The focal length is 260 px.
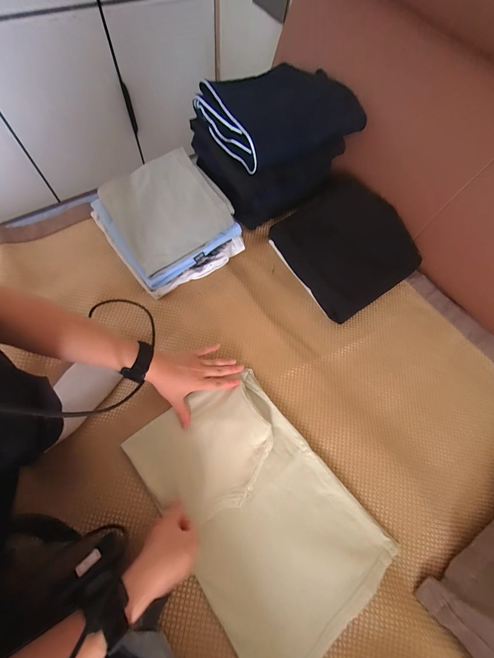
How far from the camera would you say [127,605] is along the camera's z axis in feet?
0.85

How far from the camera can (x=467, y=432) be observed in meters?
0.49

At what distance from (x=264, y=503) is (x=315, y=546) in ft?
0.30

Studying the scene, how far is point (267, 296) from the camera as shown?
1.831ft

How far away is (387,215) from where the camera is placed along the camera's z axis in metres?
0.55

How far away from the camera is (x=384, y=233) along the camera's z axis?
0.55 meters

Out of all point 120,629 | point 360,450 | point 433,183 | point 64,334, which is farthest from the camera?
point 433,183

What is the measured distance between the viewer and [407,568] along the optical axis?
1.300 feet

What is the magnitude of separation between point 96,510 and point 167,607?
167 mm

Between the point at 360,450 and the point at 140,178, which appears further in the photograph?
the point at 140,178

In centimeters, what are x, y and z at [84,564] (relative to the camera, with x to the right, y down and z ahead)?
(-18.1, 26.3, 29.4)

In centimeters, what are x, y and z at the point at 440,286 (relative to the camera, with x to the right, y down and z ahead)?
(44.4, -9.8, 60.6)

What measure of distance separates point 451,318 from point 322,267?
11.87 inches

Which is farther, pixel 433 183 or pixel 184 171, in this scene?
pixel 433 183

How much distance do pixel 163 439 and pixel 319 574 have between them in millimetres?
304

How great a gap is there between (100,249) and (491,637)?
879mm

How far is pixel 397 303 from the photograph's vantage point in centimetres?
58.3

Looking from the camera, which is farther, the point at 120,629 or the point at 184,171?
the point at 184,171

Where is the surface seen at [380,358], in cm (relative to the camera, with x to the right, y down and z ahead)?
(27.2, 6.1, 53.7)

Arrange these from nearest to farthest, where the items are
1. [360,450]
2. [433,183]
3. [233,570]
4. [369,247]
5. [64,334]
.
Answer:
[64,334], [233,570], [360,450], [369,247], [433,183]

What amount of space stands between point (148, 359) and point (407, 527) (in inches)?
19.00

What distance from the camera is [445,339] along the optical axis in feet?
1.83

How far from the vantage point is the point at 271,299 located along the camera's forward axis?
55.7 cm
